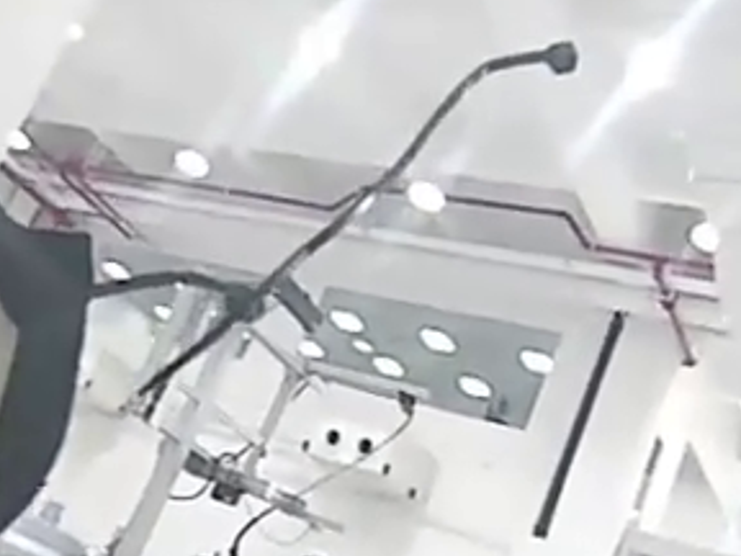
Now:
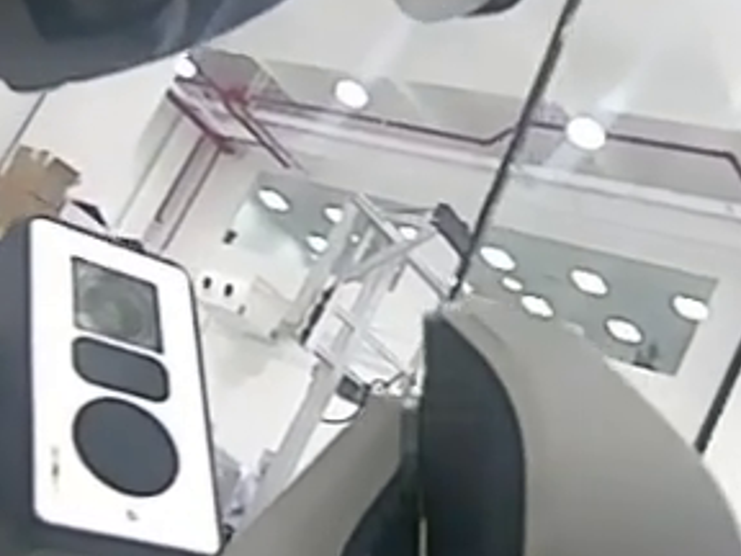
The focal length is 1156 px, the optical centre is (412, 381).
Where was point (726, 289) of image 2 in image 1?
[570, 342]
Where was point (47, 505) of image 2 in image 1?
moved
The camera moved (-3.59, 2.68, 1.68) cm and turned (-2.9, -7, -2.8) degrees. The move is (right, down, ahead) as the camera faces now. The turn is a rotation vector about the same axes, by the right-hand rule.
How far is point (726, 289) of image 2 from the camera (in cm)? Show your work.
Match in image 1: (570, 342)
Lens distortion: small
Without the rotation = (570, 342) rotated by (2.9, 7, 2.8) degrees = (721, 293)
Shift in x = 721 - 726 = -5 px, too small to triangulate
Estimated depth ≈ 708.0 cm
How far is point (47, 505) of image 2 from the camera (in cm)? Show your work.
Match in image 1: it moved, so can't triangulate
Estimated depth ≈ 16.2 cm
